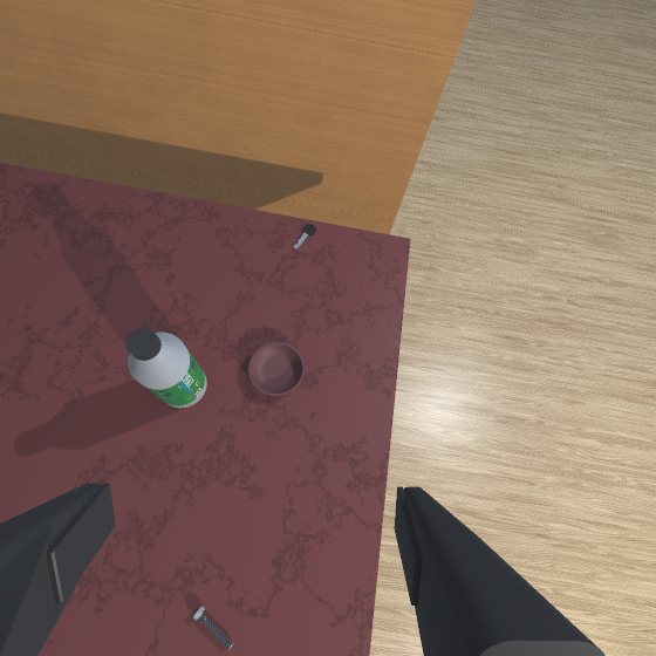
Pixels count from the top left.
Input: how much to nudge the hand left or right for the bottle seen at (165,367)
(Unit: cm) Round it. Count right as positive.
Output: -15
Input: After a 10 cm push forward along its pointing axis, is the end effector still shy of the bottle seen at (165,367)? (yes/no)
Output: Yes.
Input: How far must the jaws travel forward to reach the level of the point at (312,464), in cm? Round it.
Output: 38
